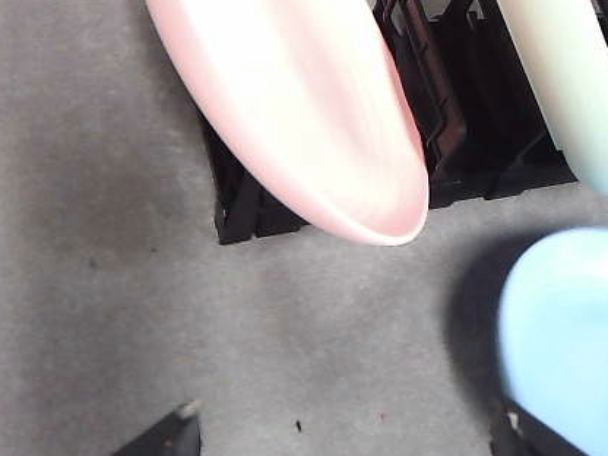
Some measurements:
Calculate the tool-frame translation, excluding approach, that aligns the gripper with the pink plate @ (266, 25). 3.4cm left, 6.6cm up
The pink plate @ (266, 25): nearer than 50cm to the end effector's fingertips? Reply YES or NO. YES
